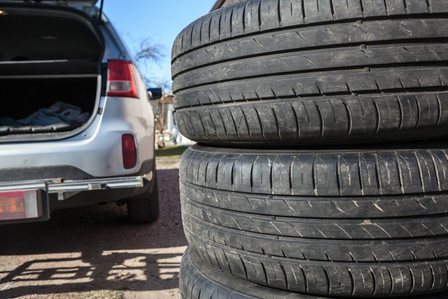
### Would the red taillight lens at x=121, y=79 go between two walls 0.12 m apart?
no

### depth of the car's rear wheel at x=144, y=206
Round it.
The car's rear wheel at x=144, y=206 sits about 5.0 m away.

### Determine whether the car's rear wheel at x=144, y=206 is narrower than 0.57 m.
yes

